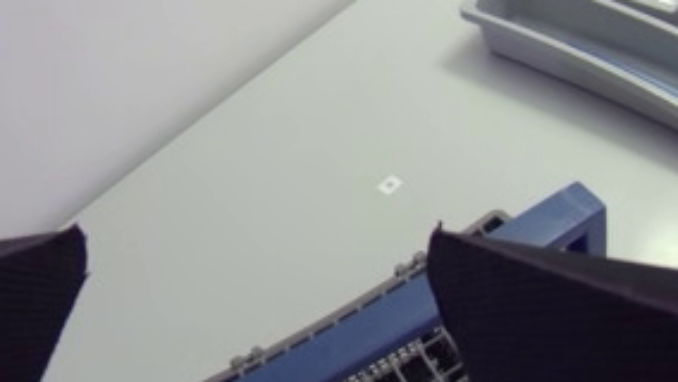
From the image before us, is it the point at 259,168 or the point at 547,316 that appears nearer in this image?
the point at 547,316

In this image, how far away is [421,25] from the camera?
62.0 centimetres

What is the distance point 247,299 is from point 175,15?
331 millimetres

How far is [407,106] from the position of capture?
54.2cm

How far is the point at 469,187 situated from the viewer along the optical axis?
0.455 meters

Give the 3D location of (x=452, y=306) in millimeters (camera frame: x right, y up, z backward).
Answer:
(21, -22, -97)

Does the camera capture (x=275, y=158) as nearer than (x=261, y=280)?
No

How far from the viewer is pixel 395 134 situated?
20.52 inches

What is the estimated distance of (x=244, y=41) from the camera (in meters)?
0.643

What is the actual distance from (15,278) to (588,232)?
6.75 inches

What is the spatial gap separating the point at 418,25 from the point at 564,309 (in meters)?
0.598

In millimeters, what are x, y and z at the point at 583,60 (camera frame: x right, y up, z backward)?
(217, 104, -430)

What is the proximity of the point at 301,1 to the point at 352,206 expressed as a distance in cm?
32.3

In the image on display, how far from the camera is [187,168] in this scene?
58.4cm

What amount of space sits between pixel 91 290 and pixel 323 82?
341 mm

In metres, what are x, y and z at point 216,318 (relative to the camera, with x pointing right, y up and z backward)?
(-0.101, -0.111, -0.446)

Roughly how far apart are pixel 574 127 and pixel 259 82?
37.3 centimetres

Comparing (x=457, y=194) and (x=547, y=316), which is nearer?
(x=547, y=316)

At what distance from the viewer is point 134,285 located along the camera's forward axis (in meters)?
0.496

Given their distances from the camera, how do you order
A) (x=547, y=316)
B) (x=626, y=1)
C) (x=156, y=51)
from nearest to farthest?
(x=547, y=316), (x=626, y=1), (x=156, y=51)

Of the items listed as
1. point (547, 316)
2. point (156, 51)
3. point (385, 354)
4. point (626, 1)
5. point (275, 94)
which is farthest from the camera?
point (275, 94)

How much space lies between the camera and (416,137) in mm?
511

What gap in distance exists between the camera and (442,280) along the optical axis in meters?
0.100
